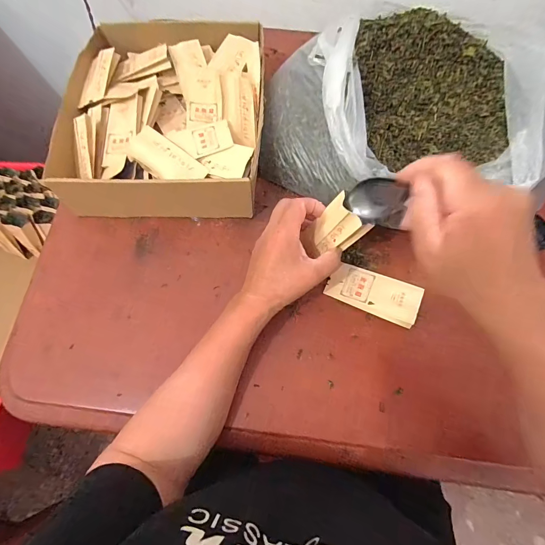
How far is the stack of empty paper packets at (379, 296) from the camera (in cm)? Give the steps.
Endpoints: (328, 279), (419, 309)
Physical size ~ 11.9 cm
Size in the image = sqrt((419 - 328)**2 + (309 - 279)**2) = 96 px
Focal length ~ 330 px
Distance = focal length * physical size / size in the image = 330 * 11.9 / 96 = 40.9 cm
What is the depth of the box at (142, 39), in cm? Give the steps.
Endpoints: (48, 148), (259, 148)
Physical size ~ 31.8 cm
Size in the image = 259 - 48 = 211 px
Distance = focal length * physical size / size in the image = 330 * 31.8 / 211 = 49.7 cm
